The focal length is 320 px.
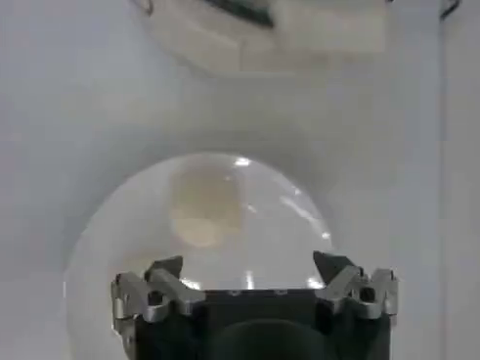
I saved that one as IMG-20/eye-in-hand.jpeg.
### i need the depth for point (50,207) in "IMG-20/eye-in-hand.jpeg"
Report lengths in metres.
Looks like 0.337 m.

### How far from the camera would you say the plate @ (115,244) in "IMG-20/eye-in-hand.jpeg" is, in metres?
Approximately 0.339 m.

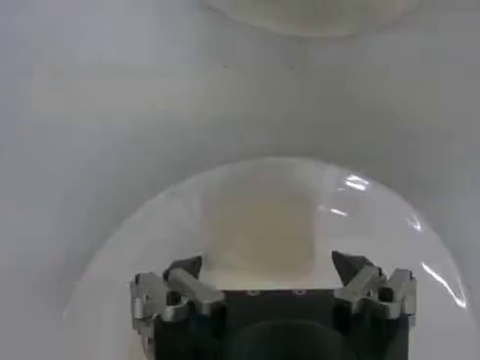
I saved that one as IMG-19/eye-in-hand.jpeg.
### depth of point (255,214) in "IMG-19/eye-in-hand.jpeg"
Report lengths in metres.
About 0.230 m from the camera.

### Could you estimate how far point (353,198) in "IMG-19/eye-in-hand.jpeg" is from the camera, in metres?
It's roughly 0.229 m from the lens.

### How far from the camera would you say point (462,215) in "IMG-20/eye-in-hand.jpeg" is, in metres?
Maybe 0.442 m.

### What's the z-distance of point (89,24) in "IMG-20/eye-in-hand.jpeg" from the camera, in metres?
The depth is 0.354 m.

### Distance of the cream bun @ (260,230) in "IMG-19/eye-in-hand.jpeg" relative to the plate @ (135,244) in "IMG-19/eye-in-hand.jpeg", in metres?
The distance is about 0.088 m.

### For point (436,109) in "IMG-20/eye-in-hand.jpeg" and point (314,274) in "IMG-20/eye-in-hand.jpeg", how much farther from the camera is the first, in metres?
Estimated 0.069 m.

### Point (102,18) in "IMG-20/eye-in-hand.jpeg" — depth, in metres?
Around 0.357 m.

